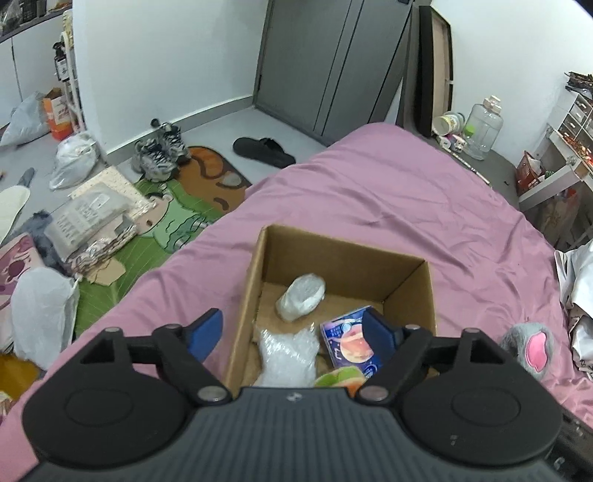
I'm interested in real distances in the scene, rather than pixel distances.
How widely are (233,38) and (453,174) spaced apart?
3.925 feet

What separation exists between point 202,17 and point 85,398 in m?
1.348

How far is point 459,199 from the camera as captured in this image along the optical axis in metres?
0.470

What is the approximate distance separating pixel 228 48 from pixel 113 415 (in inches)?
57.70

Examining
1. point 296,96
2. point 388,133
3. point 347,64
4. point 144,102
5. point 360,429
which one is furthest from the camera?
point 296,96

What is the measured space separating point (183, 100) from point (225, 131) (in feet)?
0.892

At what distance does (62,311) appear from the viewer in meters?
0.502

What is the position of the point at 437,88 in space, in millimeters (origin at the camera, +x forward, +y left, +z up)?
(706, -475, 522)

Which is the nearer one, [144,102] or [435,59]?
[435,59]

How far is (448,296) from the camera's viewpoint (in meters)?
0.326

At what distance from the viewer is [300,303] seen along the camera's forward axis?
0.811 feet

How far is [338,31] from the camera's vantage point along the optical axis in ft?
3.081

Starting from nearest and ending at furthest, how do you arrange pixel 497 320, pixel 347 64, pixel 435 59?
pixel 497 320
pixel 435 59
pixel 347 64

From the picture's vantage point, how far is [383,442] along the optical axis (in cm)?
4.3

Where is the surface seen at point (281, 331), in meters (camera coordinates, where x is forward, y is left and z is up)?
(0.264, 0.011, -0.083)

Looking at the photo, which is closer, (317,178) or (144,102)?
(317,178)

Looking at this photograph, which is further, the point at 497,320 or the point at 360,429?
the point at 497,320

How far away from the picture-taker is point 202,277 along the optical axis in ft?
0.915

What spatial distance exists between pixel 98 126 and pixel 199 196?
22.31 inches

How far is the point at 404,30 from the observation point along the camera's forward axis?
0.779 m

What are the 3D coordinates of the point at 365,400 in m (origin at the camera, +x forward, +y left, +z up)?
(0.057, -0.017, -0.037)

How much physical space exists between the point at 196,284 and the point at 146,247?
2.098 ft

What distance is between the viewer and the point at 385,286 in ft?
0.894
